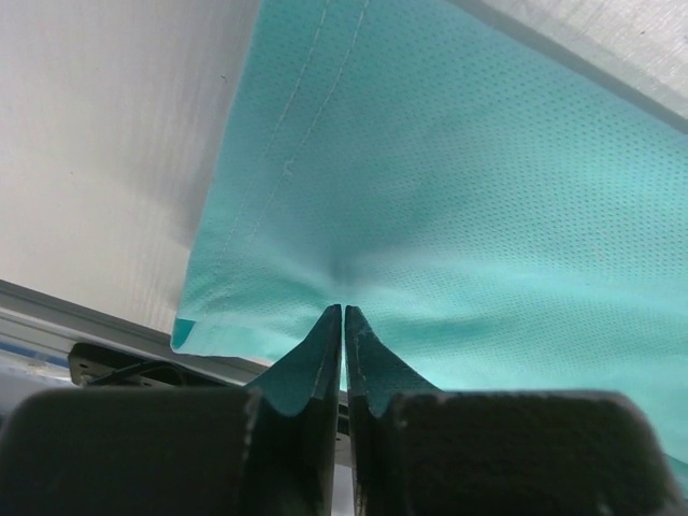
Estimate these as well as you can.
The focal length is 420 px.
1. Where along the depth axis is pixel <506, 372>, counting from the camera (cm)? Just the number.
17.5
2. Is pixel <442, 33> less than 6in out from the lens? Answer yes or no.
yes
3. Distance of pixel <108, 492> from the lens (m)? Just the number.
0.029
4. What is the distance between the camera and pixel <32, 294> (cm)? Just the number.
22.5
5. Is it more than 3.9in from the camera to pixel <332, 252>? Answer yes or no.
yes
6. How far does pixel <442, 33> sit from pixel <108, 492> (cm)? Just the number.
8.9
